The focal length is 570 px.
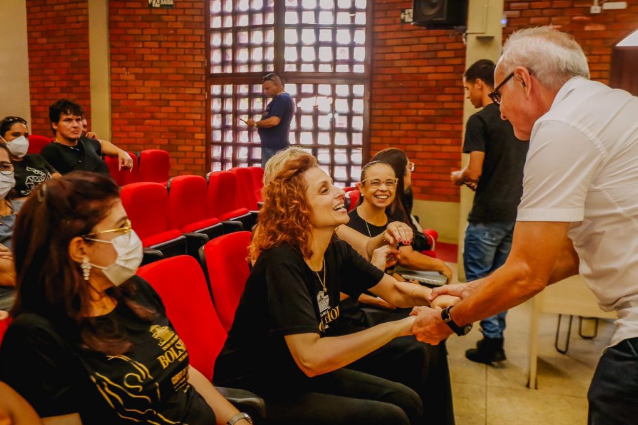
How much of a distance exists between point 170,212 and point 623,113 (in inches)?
123

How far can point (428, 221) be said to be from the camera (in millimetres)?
7130

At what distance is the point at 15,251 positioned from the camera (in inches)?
53.6

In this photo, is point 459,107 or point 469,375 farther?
point 459,107

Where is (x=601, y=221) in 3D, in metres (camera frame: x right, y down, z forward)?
(0.71, 0.02, 1.42)

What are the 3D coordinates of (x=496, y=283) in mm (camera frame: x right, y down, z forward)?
(495, 197, 1593)

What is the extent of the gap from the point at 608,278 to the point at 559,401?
6.06 ft

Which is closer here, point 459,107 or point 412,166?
point 412,166

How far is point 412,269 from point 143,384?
1895 mm

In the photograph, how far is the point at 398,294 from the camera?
2.26 m

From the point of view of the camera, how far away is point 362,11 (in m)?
7.27

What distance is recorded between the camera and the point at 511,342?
12.4 ft

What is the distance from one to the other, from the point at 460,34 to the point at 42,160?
14.8 feet

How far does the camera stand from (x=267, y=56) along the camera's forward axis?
7.67 metres

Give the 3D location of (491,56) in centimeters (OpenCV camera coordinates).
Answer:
(152, -138, 504)

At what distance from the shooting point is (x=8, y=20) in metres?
6.26

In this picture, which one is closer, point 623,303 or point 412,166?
point 623,303

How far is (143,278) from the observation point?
1.77 m

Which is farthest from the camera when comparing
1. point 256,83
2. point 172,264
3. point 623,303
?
point 256,83

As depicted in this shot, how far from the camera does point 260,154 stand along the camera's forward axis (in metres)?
8.00

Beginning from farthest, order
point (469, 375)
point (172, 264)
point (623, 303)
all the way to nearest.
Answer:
1. point (469, 375)
2. point (172, 264)
3. point (623, 303)

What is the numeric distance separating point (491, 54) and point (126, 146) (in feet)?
18.2

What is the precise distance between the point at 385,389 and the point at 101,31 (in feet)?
25.9
